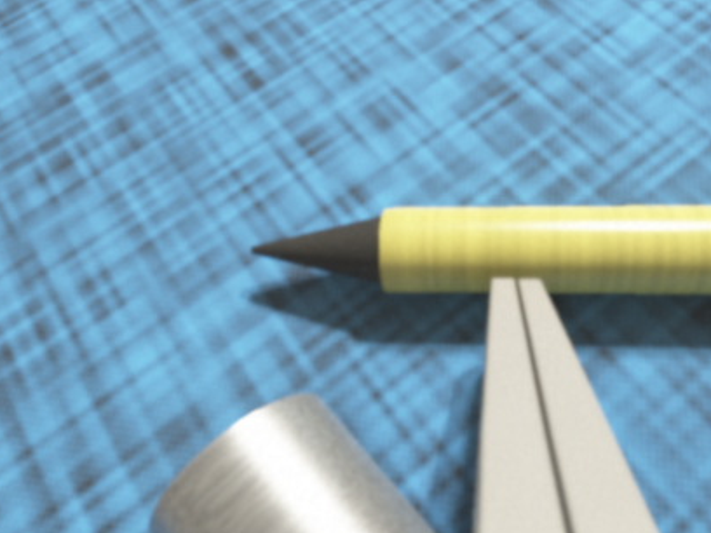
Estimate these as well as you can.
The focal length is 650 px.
Tell me whether the marker @ <619, 249> or pixel <659, 131> is closer to the end effector's fingertips.
=> the marker @ <619, 249>
which direction should the robot hand go, and how much, to face pixel <494, 187> straight on
=> left 0.1cm; up 0.8cm
Distance of pixel <494, 187> from the lens?
=> 14.8cm
